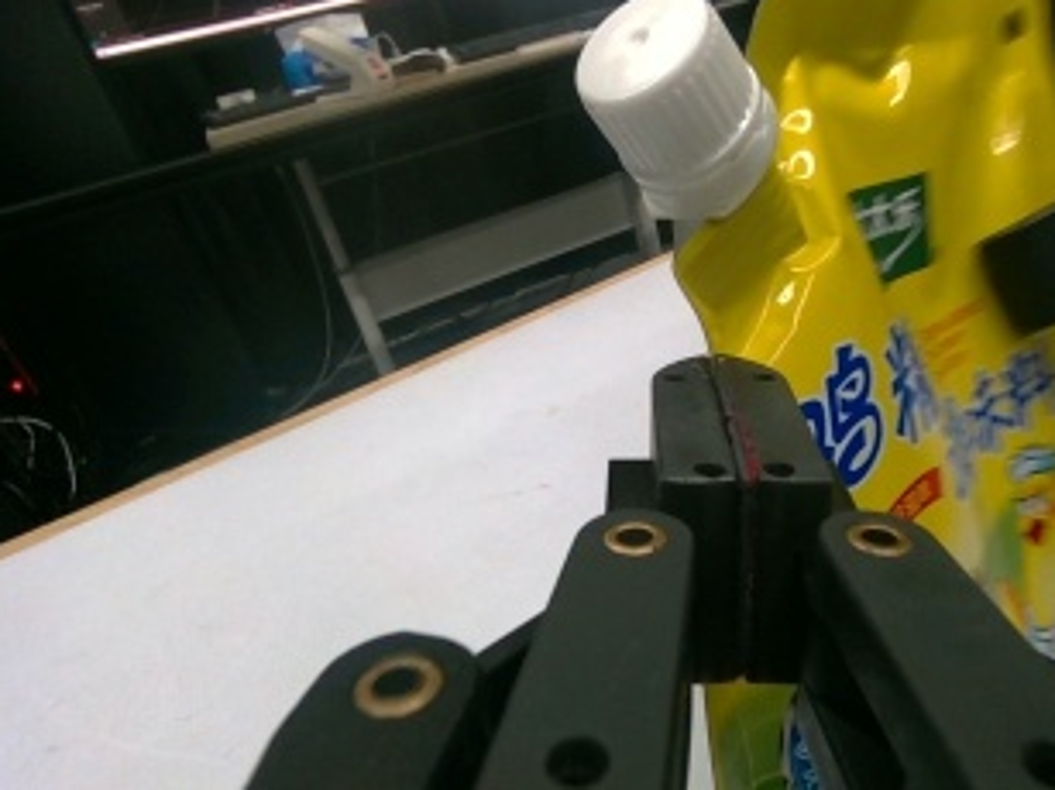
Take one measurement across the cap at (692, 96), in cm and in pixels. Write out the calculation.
Actual size ≈ 2.2 cm
Opposite edges: (616, 146), (746, 63)
Apparent size = sqrt((746 - 616)^2 + (146 - 63)^2) = 154 px
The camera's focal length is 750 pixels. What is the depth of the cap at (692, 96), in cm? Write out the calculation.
Distance from the camera = focal length * actual size / apparent size = 750 * 2.2 / 154 = 10.7 cm
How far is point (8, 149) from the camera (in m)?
1.244
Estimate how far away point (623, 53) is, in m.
0.105
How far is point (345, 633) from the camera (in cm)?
31.1
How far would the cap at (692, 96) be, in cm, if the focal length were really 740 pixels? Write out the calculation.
Distance from the camera = focal length * actual size / apparent size = 740 * 2.2 / 154 = 10.6 cm
